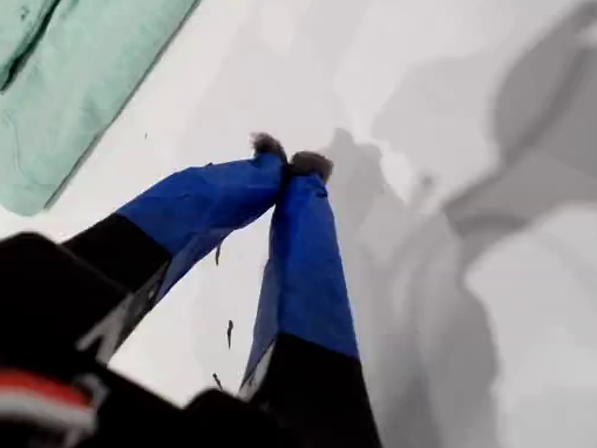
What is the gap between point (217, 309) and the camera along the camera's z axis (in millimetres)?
230

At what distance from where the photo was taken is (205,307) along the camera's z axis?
233 mm

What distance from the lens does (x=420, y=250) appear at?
184mm

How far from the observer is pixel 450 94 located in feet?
0.576

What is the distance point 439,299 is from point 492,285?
17 mm

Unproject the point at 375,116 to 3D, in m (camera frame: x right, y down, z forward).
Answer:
(0.025, -0.035, 0.189)

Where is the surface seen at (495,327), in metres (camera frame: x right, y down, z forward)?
(0.058, 0.031, 0.173)

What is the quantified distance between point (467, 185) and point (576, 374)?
0.198ft

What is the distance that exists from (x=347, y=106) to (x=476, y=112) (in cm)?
4.2

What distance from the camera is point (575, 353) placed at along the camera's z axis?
6.40 inches

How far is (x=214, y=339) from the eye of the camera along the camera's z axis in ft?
0.759

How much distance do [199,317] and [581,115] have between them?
0.508 ft

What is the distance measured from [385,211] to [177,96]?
10.1 cm

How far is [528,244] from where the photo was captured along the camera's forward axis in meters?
0.167

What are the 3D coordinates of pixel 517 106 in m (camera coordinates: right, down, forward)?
(0.062, -0.034, 0.166)

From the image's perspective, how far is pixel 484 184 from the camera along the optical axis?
0.565 ft

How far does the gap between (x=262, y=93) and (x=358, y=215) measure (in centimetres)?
5.9

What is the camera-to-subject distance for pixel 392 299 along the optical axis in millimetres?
190
